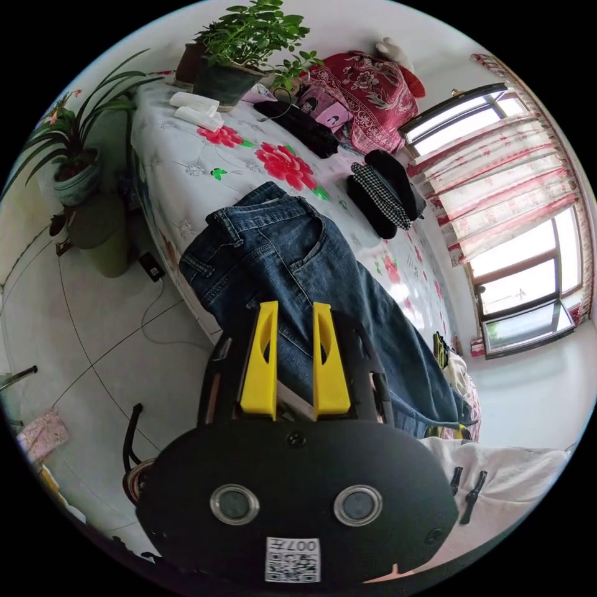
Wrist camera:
In the actual world, the spot at column 373, row 193 is how far from the spot at column 208, row 176? Roughly is fine. Don't use digits.
sixty centimetres
In the actual world, the spot at column 303, row 345 is how far from the dark blue jeans @ column 292, row 249? Roughly is fine. Don't use digits.
sixteen centimetres
In the actual world, the spot at column 196, row 210 is how far from the spot at column 173, row 198? Roughly is fine. Don't use digits.
seven centimetres
In the actual world, the spot at column 204, row 171 is how far from the spot at column 438, row 213? Roughly is fine. Don't use digits.
two hundred twenty-seven centimetres
For this image, is the camera closer to the spot at column 438, row 213 or not, when compared with the spot at column 196, row 210? (Y/N)
N
